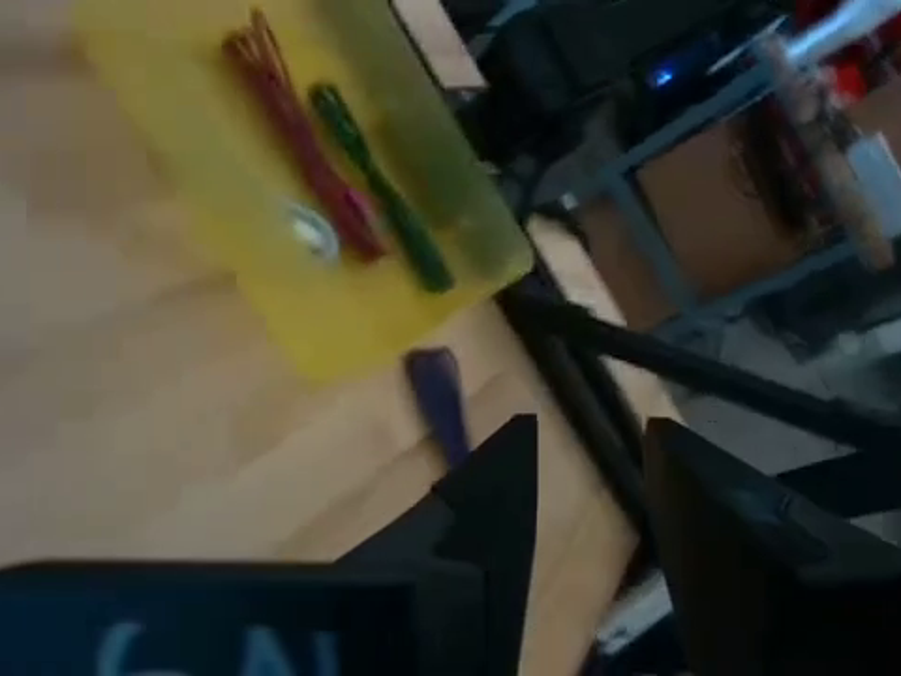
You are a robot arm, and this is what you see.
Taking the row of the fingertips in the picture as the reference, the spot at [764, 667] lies below it.
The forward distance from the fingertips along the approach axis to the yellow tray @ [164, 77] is 239 mm.
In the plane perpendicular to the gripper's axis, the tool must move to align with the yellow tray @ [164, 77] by 204 mm to the left and 78 mm up.
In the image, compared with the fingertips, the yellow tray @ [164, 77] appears higher.
